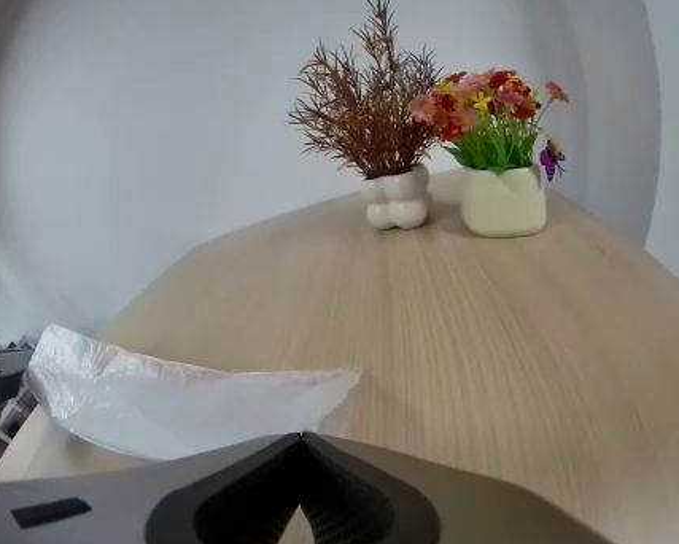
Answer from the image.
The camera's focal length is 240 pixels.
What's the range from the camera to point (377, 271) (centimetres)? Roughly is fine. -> 29 centimetres
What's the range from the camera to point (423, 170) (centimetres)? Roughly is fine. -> 35 centimetres
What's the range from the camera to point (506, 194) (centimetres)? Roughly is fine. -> 26 centimetres
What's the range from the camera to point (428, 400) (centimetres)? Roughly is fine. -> 14 centimetres
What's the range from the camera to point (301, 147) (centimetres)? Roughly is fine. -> 66 centimetres
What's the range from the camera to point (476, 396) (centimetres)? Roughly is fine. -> 13 centimetres
